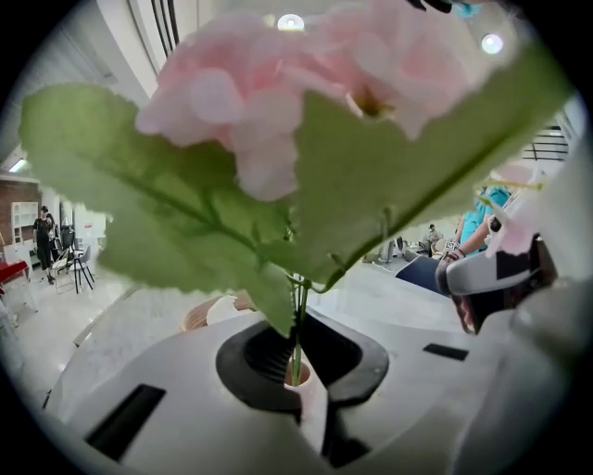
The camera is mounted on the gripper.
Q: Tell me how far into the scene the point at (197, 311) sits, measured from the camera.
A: That's 23.4 centimeters.
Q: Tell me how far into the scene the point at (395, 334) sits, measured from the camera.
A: That's 29.1 centimeters.
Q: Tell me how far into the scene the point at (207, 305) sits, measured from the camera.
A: That's 25.8 centimeters.
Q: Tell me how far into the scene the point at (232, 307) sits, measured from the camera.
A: That's 25.8 centimeters.
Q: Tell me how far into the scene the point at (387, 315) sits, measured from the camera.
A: That's 38.0 centimeters.
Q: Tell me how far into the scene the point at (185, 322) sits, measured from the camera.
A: That's 19.1 centimeters.
